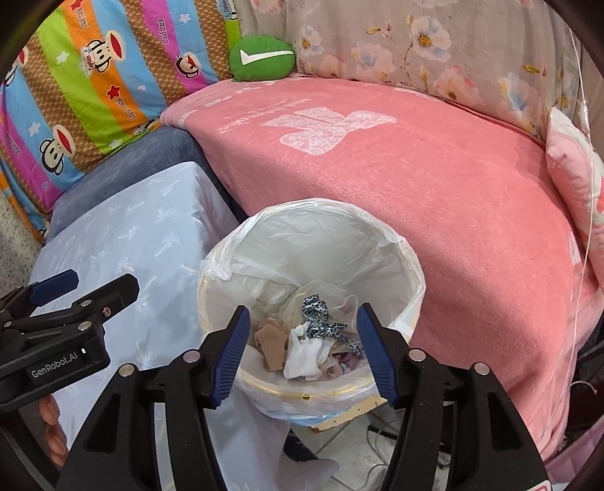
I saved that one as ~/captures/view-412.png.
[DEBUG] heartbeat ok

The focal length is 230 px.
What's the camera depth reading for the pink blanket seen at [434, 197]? 275 mm
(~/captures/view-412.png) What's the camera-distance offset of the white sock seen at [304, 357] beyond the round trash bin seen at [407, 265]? 84 mm
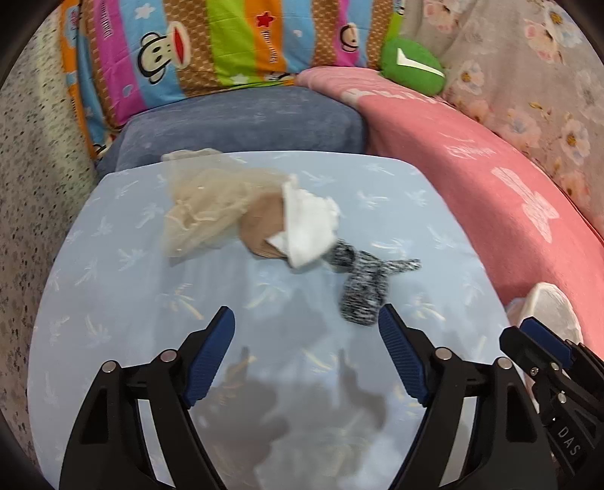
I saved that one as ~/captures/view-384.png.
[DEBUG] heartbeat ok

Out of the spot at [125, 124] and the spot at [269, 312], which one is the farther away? the spot at [125, 124]
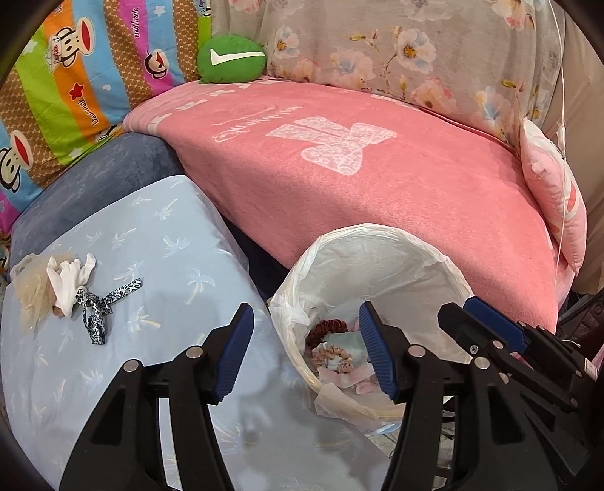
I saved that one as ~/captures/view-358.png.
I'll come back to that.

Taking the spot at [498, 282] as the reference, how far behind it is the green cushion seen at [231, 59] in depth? 540 mm
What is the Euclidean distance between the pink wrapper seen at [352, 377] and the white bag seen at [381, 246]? 209 mm
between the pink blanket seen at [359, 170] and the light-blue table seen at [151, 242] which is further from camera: the pink blanket
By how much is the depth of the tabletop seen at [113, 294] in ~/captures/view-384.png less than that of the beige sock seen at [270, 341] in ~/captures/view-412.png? 120 mm
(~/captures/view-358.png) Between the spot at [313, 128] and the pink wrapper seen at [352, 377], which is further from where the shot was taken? the spot at [313, 128]
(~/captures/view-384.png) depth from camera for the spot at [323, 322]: 208 mm
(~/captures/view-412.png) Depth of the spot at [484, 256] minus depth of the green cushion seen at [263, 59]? -647 mm
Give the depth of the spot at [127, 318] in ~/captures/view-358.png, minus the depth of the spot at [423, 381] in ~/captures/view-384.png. 155 mm
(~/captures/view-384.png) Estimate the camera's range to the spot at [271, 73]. 724 mm
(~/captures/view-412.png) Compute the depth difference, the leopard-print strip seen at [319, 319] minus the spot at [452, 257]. 151 mm
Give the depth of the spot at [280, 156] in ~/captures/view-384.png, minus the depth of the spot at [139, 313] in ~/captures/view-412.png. 136 mm
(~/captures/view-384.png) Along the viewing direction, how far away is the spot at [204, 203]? 217 mm
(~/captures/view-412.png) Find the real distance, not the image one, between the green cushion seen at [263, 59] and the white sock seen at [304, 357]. 1266 mm
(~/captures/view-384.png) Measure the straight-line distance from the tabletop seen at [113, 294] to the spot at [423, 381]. 295 mm
